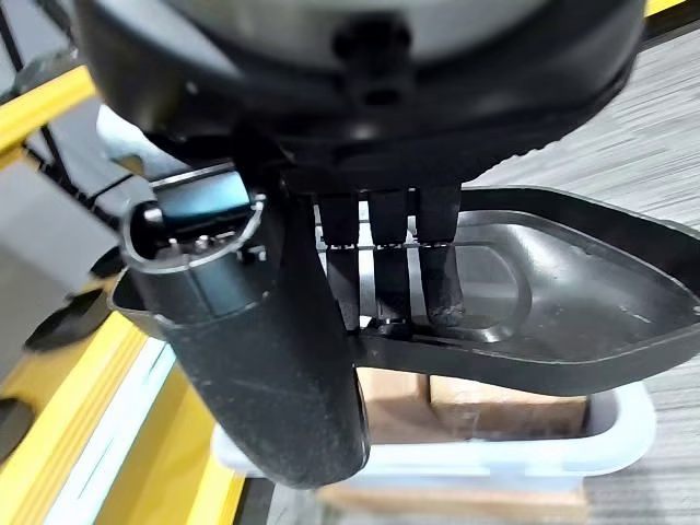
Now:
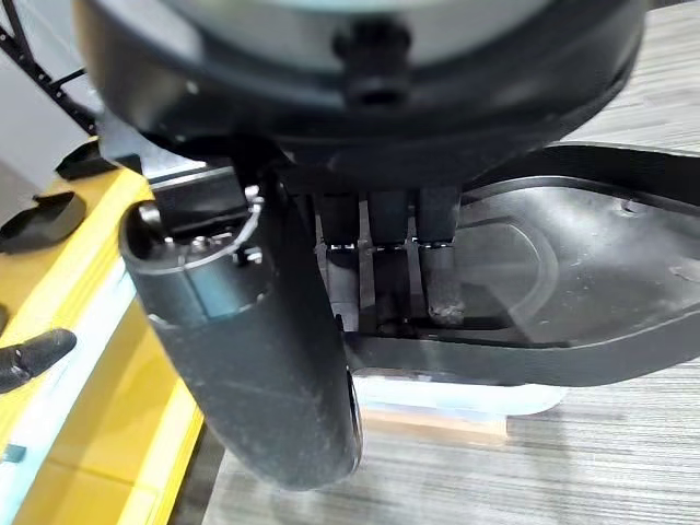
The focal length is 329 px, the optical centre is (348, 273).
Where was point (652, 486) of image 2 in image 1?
out of view
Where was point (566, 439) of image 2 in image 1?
[658, 502]
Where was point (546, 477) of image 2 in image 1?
out of view
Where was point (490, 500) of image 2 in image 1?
out of view
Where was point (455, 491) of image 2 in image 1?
out of view
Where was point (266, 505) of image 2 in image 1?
out of view
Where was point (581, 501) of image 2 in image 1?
out of view
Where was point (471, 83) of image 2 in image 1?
on the gripper
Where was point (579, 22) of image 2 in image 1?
on the gripper
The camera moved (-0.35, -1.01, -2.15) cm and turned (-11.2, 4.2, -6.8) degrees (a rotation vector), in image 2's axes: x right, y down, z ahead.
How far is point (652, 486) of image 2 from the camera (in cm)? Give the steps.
Same point in image 1: out of view, so can't triangulate
Estimated depth ≈ 58.8 cm
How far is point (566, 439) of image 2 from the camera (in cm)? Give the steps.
Same point in image 1: (658, 502)
Lens distortion: small
With the camera's turn undone = (658, 502) rotated by (11.2, -4.2, 6.8) degrees = (565, 435)
Shift in y = 435 - 439 = -4 px, too small to triangulate
Estimated depth ≈ 67.3 cm
